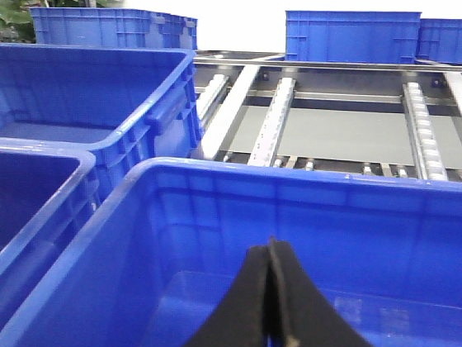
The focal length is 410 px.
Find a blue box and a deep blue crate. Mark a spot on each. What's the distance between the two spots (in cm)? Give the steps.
Blue box: pixel (120, 104), depth ≈ 78.3 cm
Deep blue crate: pixel (338, 36), depth ≈ 137.3 cm
Gap in the image plane ≈ 61.6 cm
Depth gap = 137.3 - 78.3 = 59.0 cm
Total distance = √(gap in the image plane² + depth gap²) = √(61.6² + 59.0²) = 85.3 cm
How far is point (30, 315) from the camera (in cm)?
27.3
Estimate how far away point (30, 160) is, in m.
0.449
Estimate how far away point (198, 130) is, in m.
0.729
